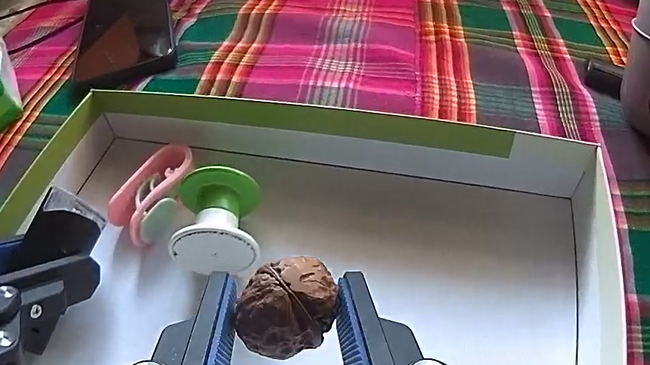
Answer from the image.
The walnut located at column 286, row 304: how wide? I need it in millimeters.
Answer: 24
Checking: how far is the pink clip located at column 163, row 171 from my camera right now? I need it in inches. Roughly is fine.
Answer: 8
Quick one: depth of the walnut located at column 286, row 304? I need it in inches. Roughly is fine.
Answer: 4
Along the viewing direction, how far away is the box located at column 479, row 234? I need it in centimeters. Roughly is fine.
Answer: 17
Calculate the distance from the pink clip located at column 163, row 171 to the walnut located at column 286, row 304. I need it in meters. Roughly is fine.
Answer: 0.12
